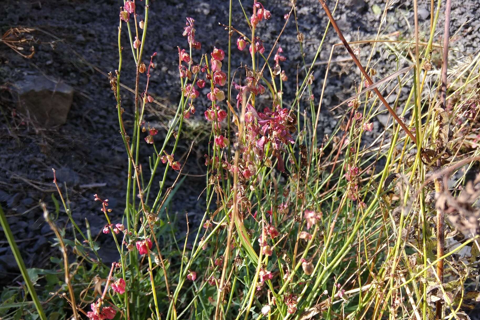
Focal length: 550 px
the light-colored rock near [45, 101] distance from viewpoint (cm)	55
depth reading for the surface at [464, 1] (cm)	74
the surface at [193, 139] z-depth (cm)	56
true distance the surface at [82, 75] to the light-colored rock near [45, 101] (cm)	8
the surface at [193, 139]–the surface at [464, 1] distance (cm)	44
depth at the surface at [45, 57] (cm)	62
depth to the surface at [82, 75] (cm)	62
